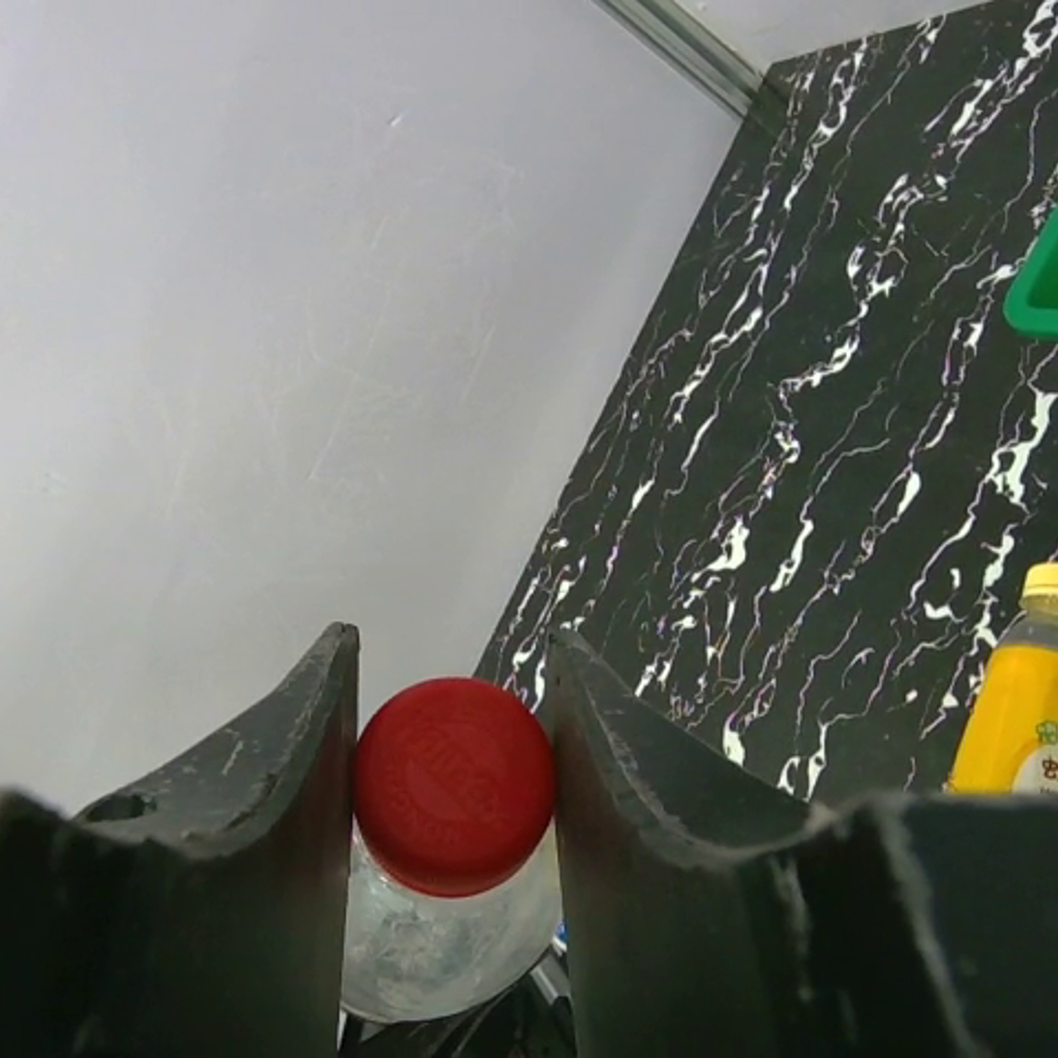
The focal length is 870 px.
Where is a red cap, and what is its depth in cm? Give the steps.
Pixel: (455, 772)
Edge pixels: (454, 679), (454, 895)
Apparent size = 895 - 679 = 216 px
Real size ~ 3.0 cm
Distance = focal length * real size / apparent size = 870 * 3.0 / 216 = 12.1 cm
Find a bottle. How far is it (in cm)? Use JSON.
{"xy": [455, 882], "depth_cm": 11.8}
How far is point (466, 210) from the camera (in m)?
0.753
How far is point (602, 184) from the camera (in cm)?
79.3
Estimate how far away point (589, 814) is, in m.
0.095
